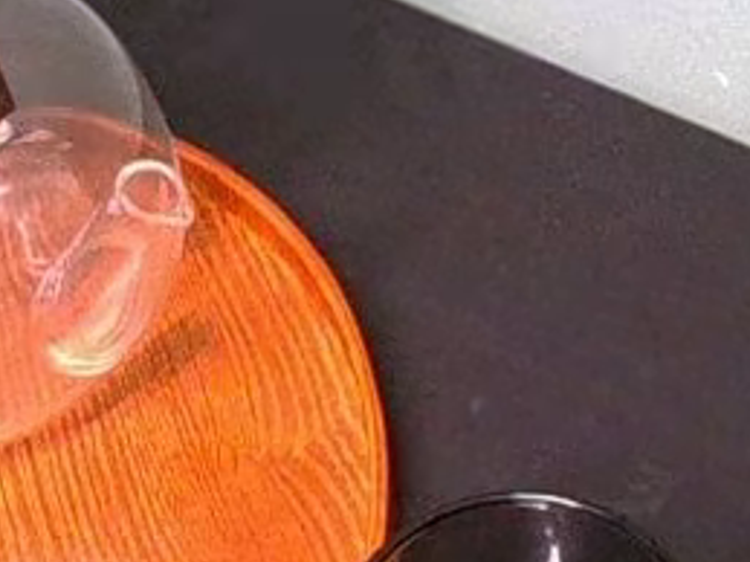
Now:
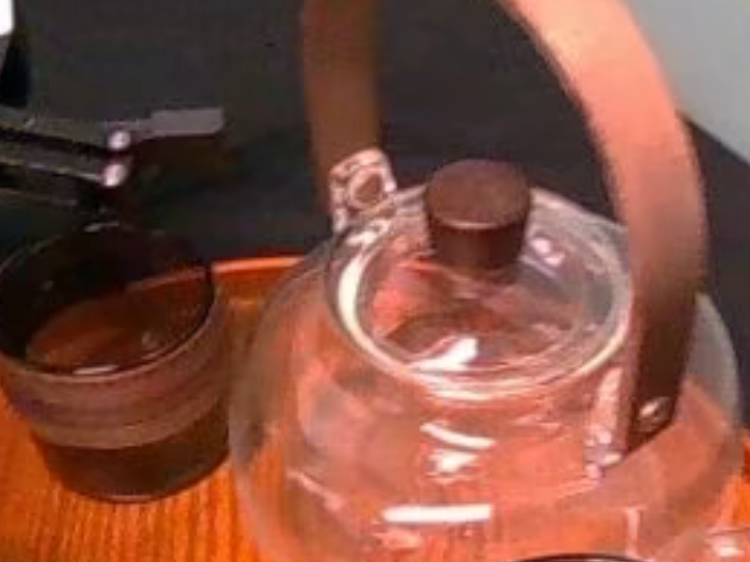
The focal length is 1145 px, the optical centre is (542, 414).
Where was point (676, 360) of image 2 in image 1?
out of view
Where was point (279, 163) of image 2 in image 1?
out of view
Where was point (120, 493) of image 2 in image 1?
out of view
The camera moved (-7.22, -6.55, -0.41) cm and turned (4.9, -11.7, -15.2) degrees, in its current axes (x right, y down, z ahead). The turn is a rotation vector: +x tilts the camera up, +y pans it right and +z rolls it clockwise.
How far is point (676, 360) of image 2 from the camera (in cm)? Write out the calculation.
Same point in image 1: out of view, so can't triangulate
Estimated depth ≈ 24.6 cm
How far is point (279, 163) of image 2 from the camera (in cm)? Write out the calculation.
Same point in image 1: out of view, so can't triangulate
Estimated depth ≈ 48.9 cm
